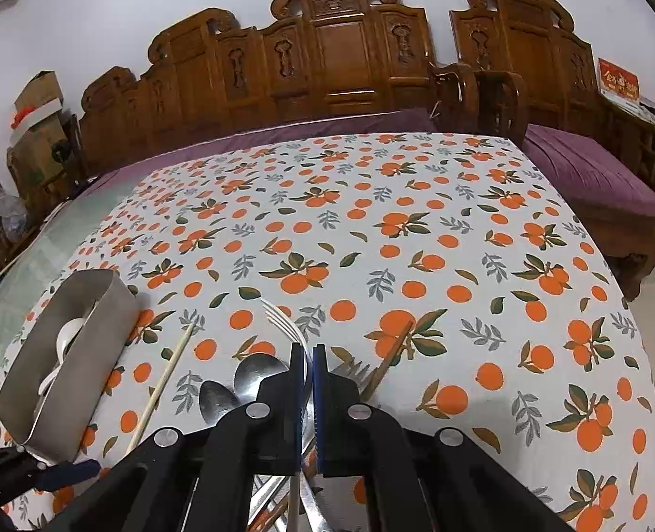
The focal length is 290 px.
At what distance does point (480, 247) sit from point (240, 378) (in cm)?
24.4

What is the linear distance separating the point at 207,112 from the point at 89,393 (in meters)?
1.337

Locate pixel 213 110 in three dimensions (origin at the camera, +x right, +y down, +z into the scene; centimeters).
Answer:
(-51.3, -73.2, 114.9)

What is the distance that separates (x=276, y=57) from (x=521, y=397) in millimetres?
1324

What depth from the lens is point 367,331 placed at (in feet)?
0.706

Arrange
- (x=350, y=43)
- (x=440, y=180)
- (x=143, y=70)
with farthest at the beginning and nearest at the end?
(x=143, y=70), (x=350, y=43), (x=440, y=180)

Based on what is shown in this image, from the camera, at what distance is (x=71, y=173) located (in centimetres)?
130.0

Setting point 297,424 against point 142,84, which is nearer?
point 297,424

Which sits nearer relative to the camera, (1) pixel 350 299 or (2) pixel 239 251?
(1) pixel 350 299

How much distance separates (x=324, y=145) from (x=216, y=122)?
36.94 inches

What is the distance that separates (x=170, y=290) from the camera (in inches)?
11.22

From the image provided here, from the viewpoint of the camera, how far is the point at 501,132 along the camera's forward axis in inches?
24.63

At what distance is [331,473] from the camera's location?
0.207 ft

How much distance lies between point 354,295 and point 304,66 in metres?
1.134

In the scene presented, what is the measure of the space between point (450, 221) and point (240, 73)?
1.208m

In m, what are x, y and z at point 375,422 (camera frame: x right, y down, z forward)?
(0.014, 0.044, 0.073)

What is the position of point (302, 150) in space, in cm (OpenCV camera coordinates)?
(-4.5, -21.8, 52.1)

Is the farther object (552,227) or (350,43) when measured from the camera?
(350,43)

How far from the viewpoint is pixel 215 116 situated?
3.822 feet

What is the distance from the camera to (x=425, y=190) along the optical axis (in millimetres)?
351

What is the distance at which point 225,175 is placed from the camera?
19.51 inches

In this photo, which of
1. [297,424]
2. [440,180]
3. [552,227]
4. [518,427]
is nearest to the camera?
[297,424]

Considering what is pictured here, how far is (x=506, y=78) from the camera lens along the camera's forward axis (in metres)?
0.486
